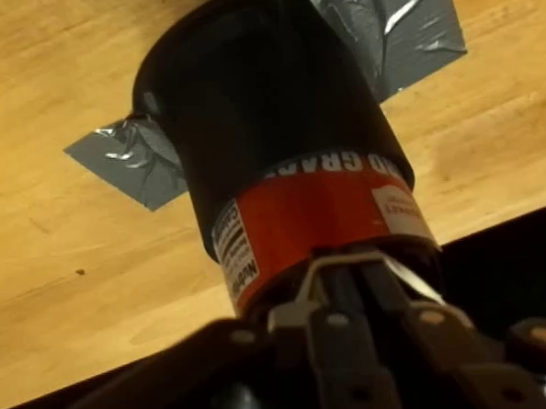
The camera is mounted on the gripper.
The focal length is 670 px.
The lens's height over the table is 19 centimeters.
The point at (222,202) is 7 centimeters above the table.
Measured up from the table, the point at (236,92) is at 4 centimeters.
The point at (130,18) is 0 centimeters above the table.
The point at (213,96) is 3 centimeters above the table.
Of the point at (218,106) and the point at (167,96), the point at (218,106) is higher.
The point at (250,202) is 8 centimeters above the table.
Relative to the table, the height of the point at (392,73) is 0 centimeters.
